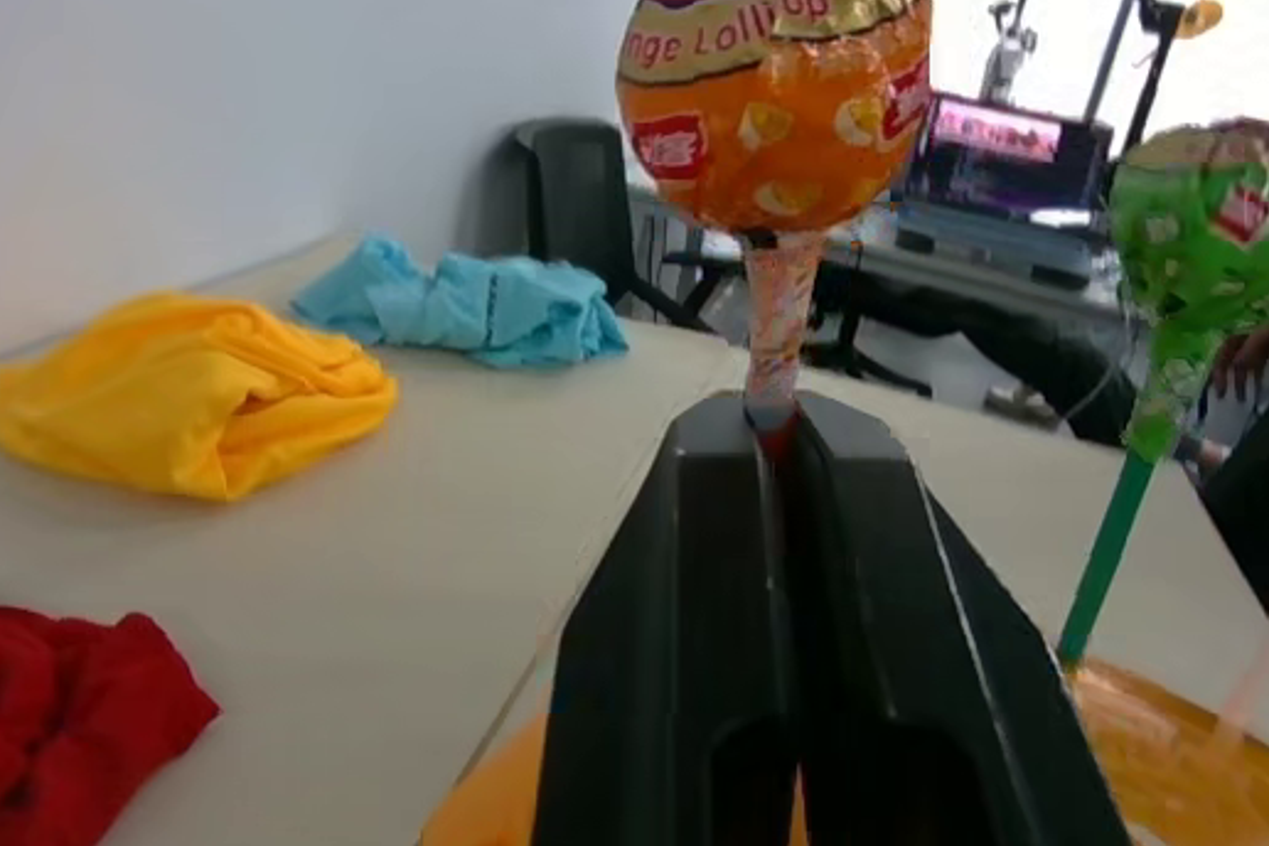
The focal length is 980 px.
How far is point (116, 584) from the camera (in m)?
0.442
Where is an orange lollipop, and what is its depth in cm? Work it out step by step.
Pixel: (773, 72)
Opposite edges: (618, 75), (928, 75)
Apparent size = 928 - 618 = 310 px
Actual size ≈ 3.1 cm
Distance = focal length × actual size / apparent size = 980 × 3.1 / 310 = 9.8 cm
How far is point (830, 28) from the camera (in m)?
0.092
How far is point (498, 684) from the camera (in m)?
0.431
